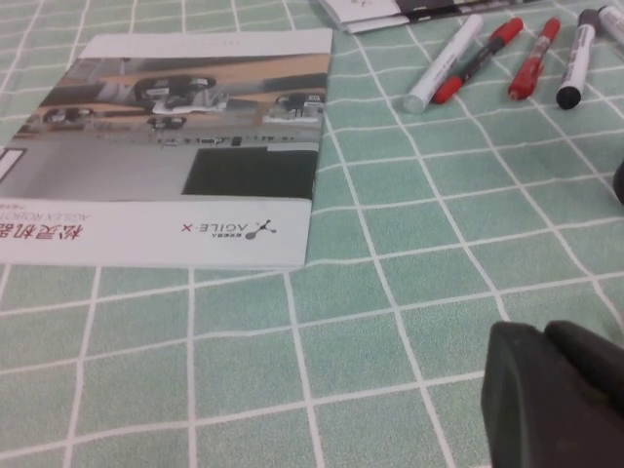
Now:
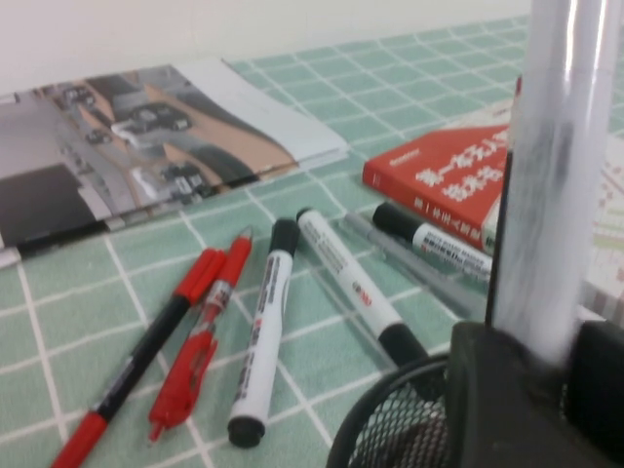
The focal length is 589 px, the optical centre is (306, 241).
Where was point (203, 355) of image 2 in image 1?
[536, 68]
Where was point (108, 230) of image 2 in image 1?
[460, 13]
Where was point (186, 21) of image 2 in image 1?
out of view
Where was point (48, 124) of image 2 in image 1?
out of view
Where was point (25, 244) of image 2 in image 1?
[412, 13]
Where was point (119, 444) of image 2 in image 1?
[487, 100]
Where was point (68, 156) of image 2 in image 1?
out of view
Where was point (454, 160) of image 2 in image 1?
out of view
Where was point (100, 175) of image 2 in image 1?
out of view
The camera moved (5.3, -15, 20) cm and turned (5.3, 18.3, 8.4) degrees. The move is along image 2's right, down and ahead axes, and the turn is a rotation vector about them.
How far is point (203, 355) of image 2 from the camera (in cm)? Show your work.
Same point in image 1: (536, 68)
Lens distortion: small
With the camera's turn undone = (536, 68) rotated by (-5.3, -18.3, -8.4) degrees = (314, 119)
Shift in y = 119 − 355 = -236 px
Pixels from centre = 119 − 241 = -122 px
Depth = (focal length × move down − pixels from centre × move ahead) / shift = (589 × (-15) − (-122) × 20) / (-236) = (-8835 − (-2440)) / (-236) = -6395 / (-236) = 27.1 cm
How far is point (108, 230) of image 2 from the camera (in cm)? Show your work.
Same point in image 1: (460, 13)
Lens distortion: small
With the camera's turn undone = (460, 13) rotated by (-5.3, -18.3, -8.4) degrees = (238, 73)
Shift in y = 73 − 230 = -157 px
Pixels from centre = 73 − 241 = -168 px
Depth = (focal length × move down − pixels from centre × move ahead) / shift = (589 × (-15) − (-168) × 20) / (-157) = (-8835 − (-3360)) / (-157) = -5475 / (-157) = 34.9 cm
